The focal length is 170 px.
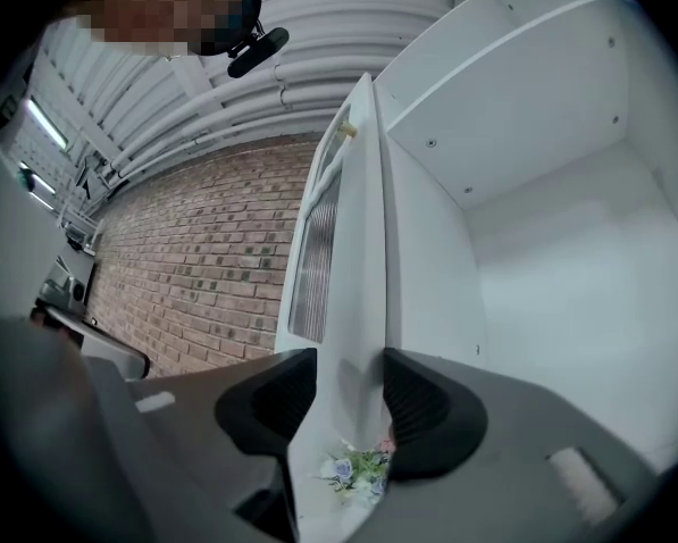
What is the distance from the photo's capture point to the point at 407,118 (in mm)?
157

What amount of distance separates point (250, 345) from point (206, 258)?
0.482 metres

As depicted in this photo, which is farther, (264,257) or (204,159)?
(204,159)

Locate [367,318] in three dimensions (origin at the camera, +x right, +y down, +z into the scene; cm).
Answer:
(1.8, 3.0, 10.7)

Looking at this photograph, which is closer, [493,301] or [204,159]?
[493,301]

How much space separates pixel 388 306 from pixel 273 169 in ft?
3.478

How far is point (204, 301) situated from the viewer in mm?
650

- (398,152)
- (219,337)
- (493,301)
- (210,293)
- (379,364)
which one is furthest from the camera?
(210,293)

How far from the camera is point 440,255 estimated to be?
150 mm

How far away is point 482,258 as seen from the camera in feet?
0.831

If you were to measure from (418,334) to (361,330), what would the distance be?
4.6 cm

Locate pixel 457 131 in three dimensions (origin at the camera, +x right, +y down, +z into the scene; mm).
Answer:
(153, -183, 154)

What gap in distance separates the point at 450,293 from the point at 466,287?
0.166 ft

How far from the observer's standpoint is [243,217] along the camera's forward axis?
77.1 cm

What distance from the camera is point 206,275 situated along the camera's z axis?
2.262ft

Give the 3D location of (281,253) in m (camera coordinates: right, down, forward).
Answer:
(-0.238, -0.071, 0.683)

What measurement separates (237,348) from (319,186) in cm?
63.4

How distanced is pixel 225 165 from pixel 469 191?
4.608 feet

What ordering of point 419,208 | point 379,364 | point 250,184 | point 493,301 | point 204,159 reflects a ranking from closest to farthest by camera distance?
point 379,364 → point 419,208 → point 493,301 → point 250,184 → point 204,159

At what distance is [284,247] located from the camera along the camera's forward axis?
27.23 inches

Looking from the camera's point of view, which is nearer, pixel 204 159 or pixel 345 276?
pixel 345 276

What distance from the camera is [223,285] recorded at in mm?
664

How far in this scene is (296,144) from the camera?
940 millimetres
